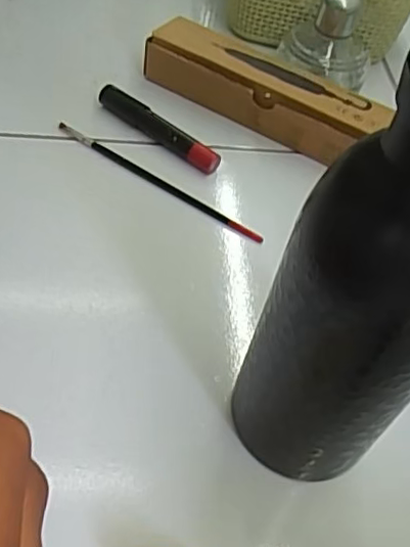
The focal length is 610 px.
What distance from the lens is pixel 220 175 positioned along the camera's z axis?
0.437 metres

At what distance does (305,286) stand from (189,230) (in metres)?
0.192

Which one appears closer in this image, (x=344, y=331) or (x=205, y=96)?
(x=344, y=331)

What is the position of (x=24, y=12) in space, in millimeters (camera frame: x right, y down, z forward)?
(-212, -305, 682)

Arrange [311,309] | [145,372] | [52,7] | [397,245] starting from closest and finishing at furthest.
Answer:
[397,245] < [311,309] < [145,372] < [52,7]

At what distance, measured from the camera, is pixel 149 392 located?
327 millimetres

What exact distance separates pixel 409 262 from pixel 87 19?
0.566m

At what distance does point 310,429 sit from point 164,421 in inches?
3.29

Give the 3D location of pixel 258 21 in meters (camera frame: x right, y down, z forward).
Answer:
(0.046, -0.218, 0.514)

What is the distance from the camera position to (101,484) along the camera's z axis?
290mm

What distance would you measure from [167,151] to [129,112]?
0.150ft

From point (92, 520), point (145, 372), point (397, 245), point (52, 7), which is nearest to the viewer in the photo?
point (397, 245)

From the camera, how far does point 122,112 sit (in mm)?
452

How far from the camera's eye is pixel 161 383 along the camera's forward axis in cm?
33.0

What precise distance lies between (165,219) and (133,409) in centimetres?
13.8

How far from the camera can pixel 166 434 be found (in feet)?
1.024

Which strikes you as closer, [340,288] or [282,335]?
[340,288]

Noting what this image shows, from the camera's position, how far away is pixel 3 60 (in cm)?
73.3

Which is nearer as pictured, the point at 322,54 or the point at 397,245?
the point at 397,245

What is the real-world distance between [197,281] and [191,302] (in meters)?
0.016

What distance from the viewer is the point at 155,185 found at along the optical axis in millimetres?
417

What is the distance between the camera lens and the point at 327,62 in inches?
18.30

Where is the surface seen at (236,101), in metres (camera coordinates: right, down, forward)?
(0.024, -0.131, 0.454)
